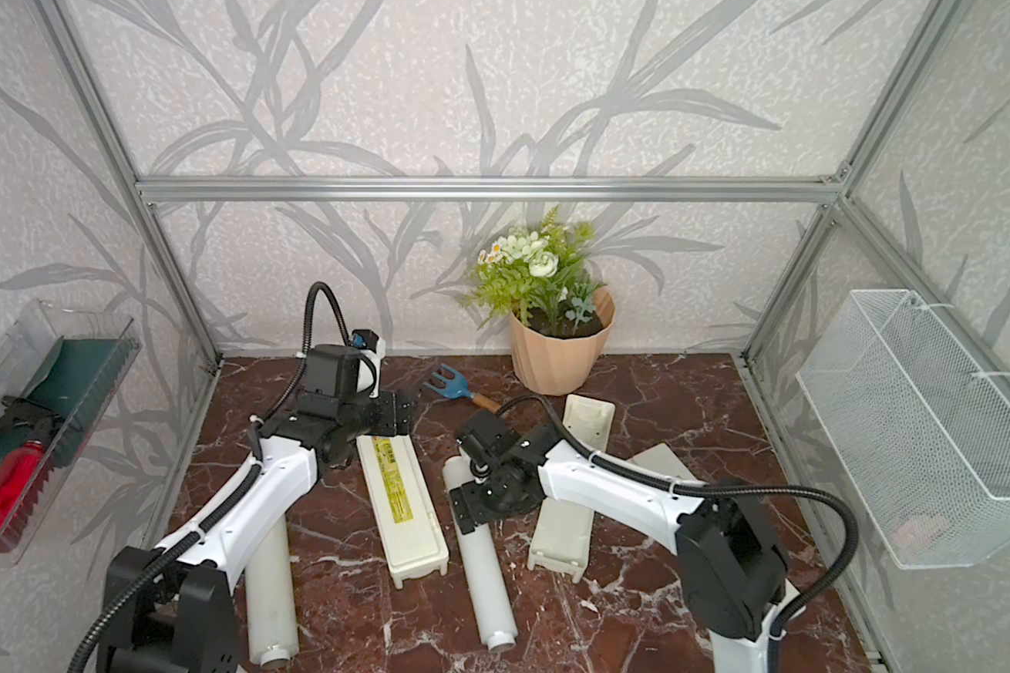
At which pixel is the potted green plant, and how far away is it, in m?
(540, 277), 0.933 m
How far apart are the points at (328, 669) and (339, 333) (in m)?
0.49
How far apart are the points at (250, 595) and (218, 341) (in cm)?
60.7
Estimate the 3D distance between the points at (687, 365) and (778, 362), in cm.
18.3
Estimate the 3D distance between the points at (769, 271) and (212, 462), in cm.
113.7
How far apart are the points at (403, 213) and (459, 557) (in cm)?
60.8
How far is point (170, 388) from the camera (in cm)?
111.9
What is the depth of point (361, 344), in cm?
77.2
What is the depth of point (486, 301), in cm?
106.2
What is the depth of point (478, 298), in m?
1.06
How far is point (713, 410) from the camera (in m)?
1.14
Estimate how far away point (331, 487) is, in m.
1.02
